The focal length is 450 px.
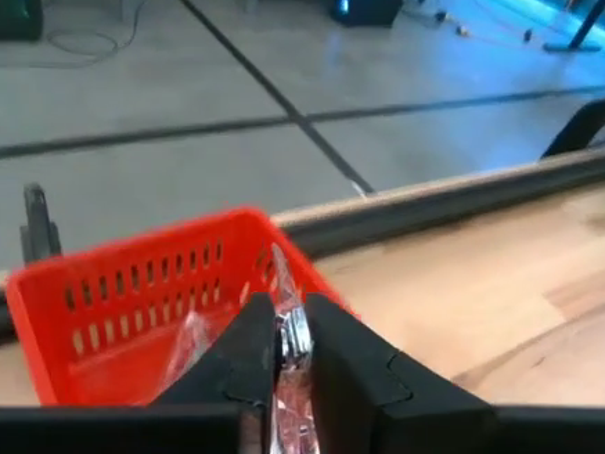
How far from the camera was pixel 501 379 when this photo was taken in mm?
250

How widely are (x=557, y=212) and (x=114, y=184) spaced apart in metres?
1.473

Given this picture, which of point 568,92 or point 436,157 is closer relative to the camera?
point 436,157

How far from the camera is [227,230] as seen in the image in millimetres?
204

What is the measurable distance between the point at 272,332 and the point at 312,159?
1933 mm

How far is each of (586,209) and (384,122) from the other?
208.4cm

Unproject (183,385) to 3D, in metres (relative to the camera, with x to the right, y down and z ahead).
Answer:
(-0.017, 0.022, 0.061)

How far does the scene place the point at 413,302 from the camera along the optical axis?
27.6 cm

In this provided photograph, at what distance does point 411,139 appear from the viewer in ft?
7.726

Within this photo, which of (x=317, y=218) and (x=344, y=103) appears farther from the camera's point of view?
(x=344, y=103)

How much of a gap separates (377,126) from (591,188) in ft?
6.494

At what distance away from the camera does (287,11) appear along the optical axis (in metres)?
3.449

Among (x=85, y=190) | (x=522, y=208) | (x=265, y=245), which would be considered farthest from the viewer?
(x=85, y=190)

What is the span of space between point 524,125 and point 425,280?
2.879m

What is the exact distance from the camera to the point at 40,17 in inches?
88.73

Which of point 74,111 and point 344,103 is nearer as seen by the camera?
point 74,111

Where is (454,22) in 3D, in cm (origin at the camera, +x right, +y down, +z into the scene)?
(130.1, -176.4, 404.6)

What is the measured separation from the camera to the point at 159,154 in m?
1.758

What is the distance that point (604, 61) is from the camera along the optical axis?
4.091 meters

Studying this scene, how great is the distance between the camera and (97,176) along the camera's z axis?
61.88 inches

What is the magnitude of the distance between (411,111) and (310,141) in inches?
31.28

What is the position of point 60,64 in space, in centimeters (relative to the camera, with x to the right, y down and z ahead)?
(-120.7, -81.3, 211.8)

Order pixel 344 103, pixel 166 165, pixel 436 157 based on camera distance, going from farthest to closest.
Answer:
1. pixel 344 103
2. pixel 436 157
3. pixel 166 165
